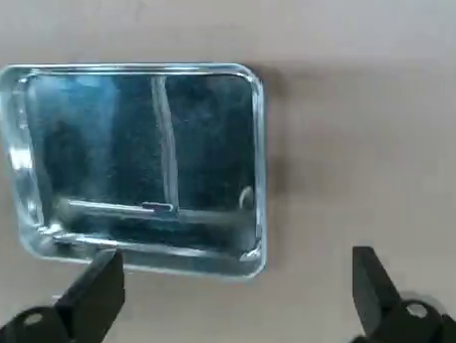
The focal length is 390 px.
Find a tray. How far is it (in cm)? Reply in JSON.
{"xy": [136, 162], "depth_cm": 38.5}
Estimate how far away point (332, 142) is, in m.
0.348
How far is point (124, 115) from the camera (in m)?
0.376
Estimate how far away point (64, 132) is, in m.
0.392
